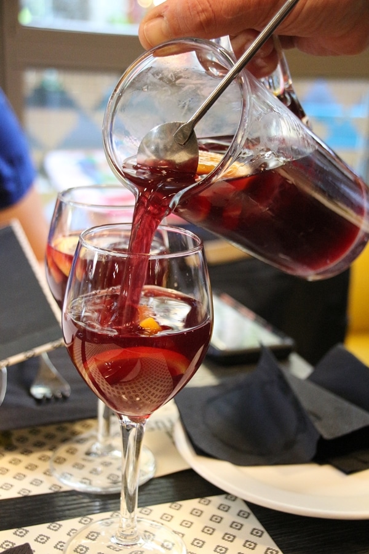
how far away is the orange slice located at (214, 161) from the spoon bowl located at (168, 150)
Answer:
Estimated: 38 millimeters.
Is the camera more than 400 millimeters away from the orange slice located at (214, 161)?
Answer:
yes
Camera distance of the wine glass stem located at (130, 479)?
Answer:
Estimated at 566 millimeters.
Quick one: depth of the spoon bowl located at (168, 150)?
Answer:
The spoon bowl located at (168, 150) sits about 549 millimeters away.
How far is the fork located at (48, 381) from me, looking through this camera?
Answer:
Around 733 millimeters.
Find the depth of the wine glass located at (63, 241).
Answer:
The wine glass located at (63, 241) sits about 681 millimeters away.
